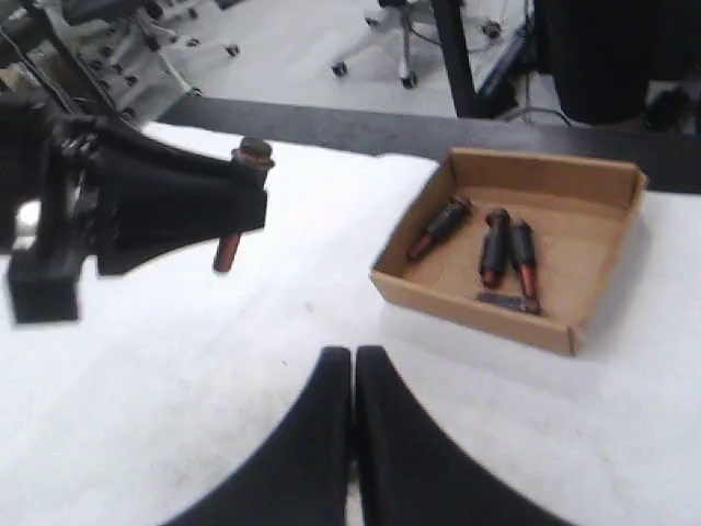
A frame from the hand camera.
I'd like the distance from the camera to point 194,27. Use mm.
3106
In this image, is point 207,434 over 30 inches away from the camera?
No.
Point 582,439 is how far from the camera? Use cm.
32
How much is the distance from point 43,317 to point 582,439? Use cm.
30
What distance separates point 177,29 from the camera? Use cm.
319
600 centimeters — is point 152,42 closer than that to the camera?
Yes.
